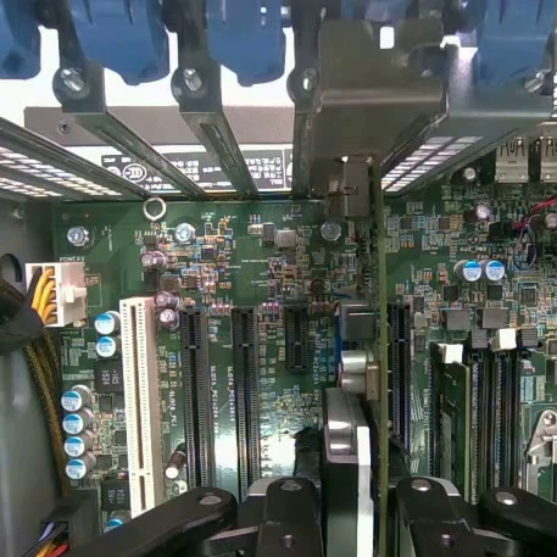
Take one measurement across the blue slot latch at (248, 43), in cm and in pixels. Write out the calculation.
True span ≈ 1.2 cm
Edges: (209, 43), (284, 43)
Span in the image = 284 - 209 = 75 px
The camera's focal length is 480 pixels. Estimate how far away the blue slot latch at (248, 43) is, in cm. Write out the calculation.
Depth = focal length × true span / span in the image = 480 × 1.2 / 75 = 7.7 cm
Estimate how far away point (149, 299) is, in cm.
18.4
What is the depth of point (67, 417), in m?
0.184
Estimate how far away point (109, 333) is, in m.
0.187
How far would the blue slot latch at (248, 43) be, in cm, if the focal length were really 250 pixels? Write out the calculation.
Depth = focal length × true span / span in the image = 250 × 1.2 / 75 = 4.0 cm
